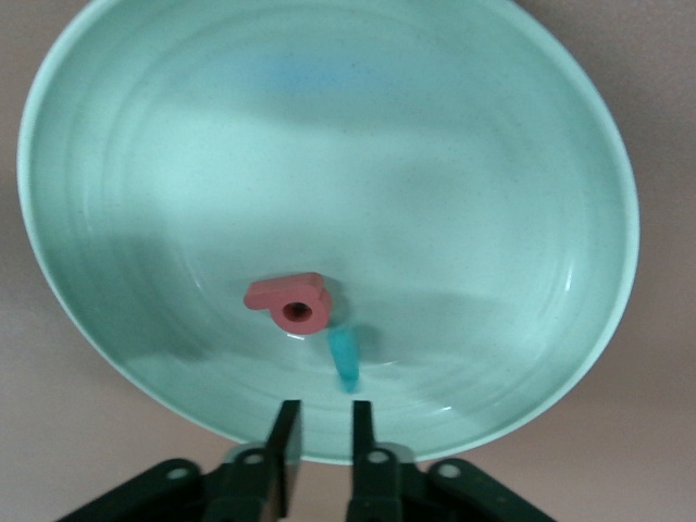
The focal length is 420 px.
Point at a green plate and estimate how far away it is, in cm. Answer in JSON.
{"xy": [458, 163], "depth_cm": 13.4}
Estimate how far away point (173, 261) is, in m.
0.169
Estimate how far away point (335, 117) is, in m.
0.131
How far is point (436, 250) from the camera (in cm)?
15.4
